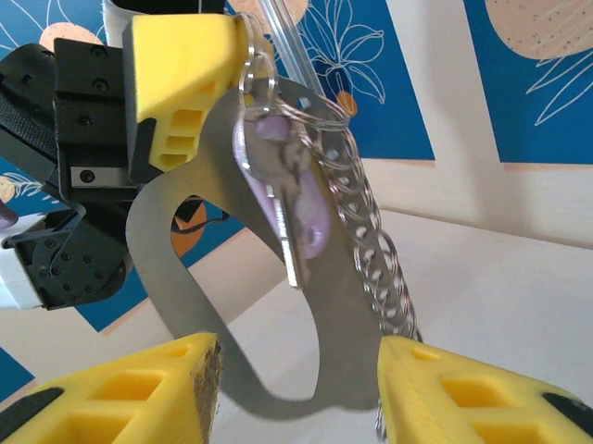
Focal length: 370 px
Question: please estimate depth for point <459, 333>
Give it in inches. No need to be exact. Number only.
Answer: 20

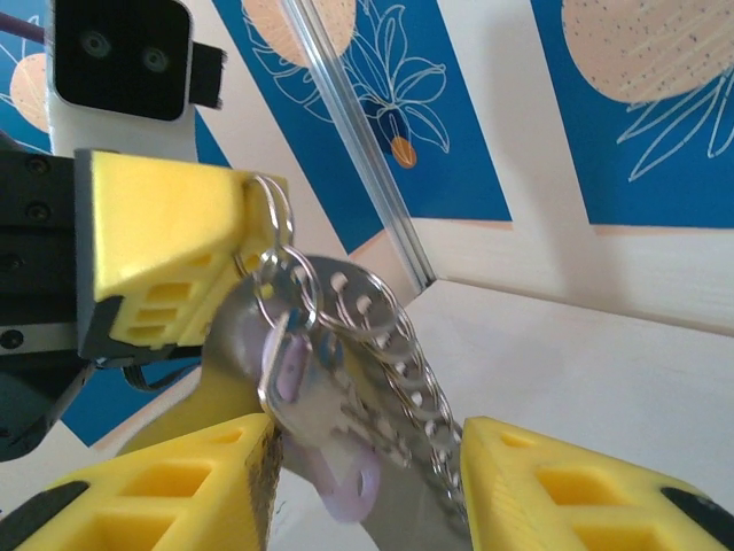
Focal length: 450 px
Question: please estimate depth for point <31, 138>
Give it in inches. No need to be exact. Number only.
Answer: 23

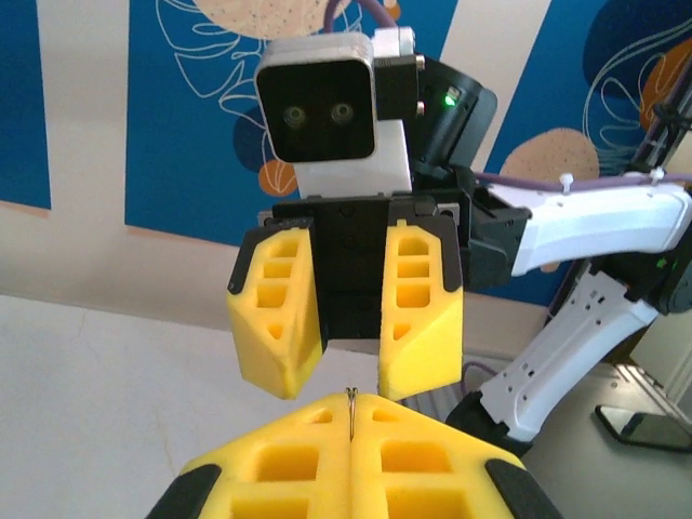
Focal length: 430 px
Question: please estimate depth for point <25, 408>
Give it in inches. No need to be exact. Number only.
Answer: 20

